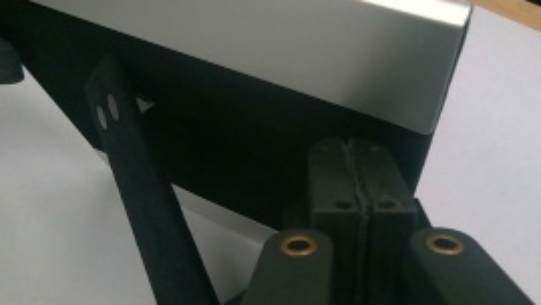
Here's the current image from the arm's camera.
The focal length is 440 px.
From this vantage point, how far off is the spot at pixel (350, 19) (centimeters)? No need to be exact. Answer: 9
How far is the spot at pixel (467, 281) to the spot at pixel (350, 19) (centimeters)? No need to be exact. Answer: 6
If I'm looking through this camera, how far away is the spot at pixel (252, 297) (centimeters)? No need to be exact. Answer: 6
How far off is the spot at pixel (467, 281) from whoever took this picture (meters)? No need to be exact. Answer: 0.06
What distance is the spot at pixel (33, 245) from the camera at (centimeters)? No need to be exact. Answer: 22
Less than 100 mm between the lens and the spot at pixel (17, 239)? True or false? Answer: False.
